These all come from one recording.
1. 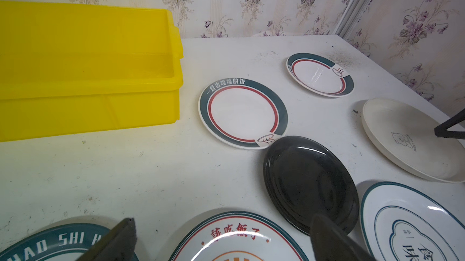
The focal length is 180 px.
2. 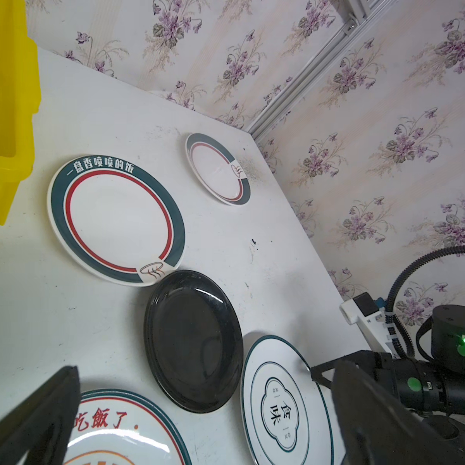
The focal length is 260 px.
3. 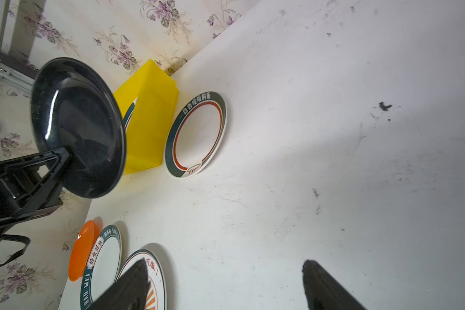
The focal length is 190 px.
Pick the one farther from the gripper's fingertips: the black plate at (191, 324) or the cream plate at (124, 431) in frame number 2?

The black plate

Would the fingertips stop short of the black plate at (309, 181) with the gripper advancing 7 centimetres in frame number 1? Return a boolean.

True

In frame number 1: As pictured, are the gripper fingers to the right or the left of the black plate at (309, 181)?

Left

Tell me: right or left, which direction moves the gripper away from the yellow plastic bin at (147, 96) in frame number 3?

Right

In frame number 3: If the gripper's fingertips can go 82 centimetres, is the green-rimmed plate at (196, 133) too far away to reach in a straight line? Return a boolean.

False

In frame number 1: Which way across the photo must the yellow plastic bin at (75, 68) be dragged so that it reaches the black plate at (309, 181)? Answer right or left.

Right

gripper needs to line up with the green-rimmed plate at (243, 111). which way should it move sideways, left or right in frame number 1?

Right

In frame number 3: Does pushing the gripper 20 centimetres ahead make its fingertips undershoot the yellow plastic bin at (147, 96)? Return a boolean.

True

